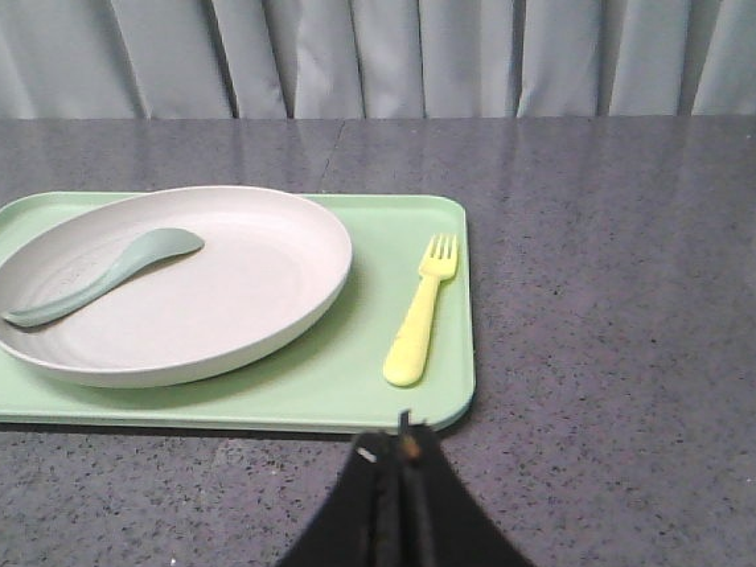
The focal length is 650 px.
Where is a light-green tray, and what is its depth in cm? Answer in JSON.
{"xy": [348, 370], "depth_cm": 36.4}
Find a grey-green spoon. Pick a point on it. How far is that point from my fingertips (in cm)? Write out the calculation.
Where the fingertips would meet: at (399, 480), depth ≈ 11.7 cm
Grey-green spoon: at (107, 278), depth ≈ 43.6 cm
Forward = object depth - fingertip depth = 43.6 - 11.7 = 31.9 cm
Right of the fingertips ≈ -18.6 cm
Down from the fingertips ≈ -4.8 cm
Total distance = √(forward² + right² + down²) = √(31.9² + (-18.6)² + (-4.8)²) = 37.2 cm
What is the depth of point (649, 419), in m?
0.328
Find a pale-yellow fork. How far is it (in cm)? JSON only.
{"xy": [420, 311], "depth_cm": 39.4}
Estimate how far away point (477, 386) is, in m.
0.353
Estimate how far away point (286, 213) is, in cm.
49.1
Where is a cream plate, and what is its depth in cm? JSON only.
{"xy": [169, 282], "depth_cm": 44.3}
